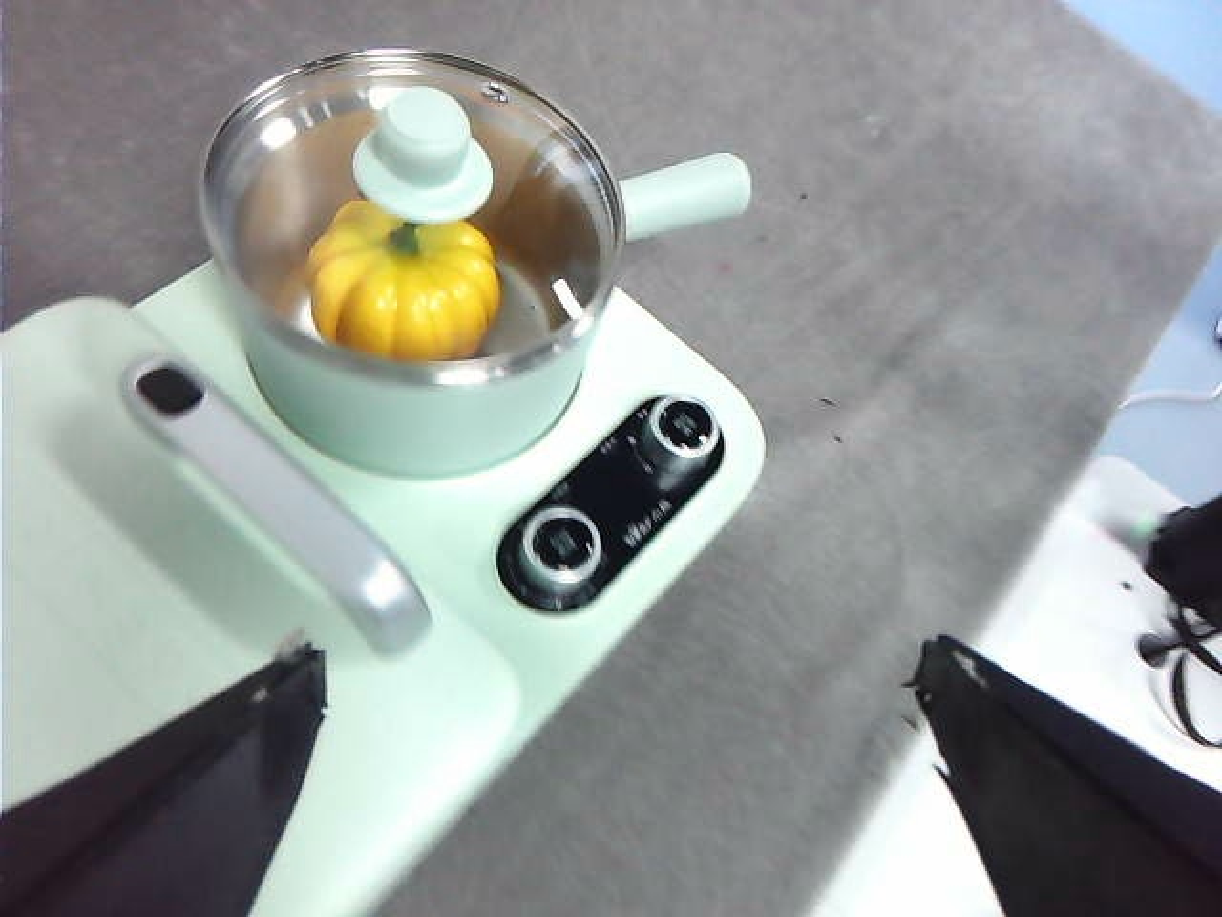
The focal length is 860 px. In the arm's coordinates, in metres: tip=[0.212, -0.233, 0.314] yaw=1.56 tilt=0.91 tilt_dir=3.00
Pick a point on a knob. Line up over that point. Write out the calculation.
Knob: at (562, 545)
Going straight down, the gripper lands at: (516, 882)
Gap right in the image ≈ 0.006 m
Gap up in the image ≈ 0.117 m
Image right, in the arm's axes = (cos(yaw), sin(yaw)) = (cos(1.56), sin(1.56)) = (0.011, 1.000)
Image up, in the arm's axes = (-sin(yaw), cos(yaw)) = (-1.000, 0.011)
Move = gap right × image right + gap up × image up = 0.006 × (0.011, 1.000) + 0.117 × (-1.000, 0.011) = (-0.117, 0.007) m
Target = tip + move = (0.212, -0.233) + (-0.117, 0.007) = (0.095, -0.226) m
Length of the move = √((-0.117)² + 0.007²) = 0.117 m
Lined up already (within 0.02 m)? 0.117 ≥ 0.02, so no
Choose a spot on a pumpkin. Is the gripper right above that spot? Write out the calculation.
Pumpkin: at (401, 291)
Going straight down, the gripper lands at: (516, 882)
Gap right in the image ≈ -0.067 m
Gap up in the image ≈ 0.204 m
Image right, in the arm's axes = (cos(yaw), sin(yaw)) = (cos(1.56), sin(1.56)) = (0.011, 1.000)
Image up, in the arm's axes = (-sin(yaw), cos(yaw)) = (-1.000, 0.011)
Move = gap right × image right + gap up × image up = -0.067 × (0.011, 1.000) + 0.204 × (-1.000, 0.011) = (-0.205, -0.065) m
Target = tip + move = (0.212, -0.233) + (-0.205, -0.065) = (0.007, -0.298) m
Length of the move = √((-0.205)² + (-0.065)²) = 0.215 m
Lined up (within 0.02 m)? 0.215 ≥ 0.02, so no
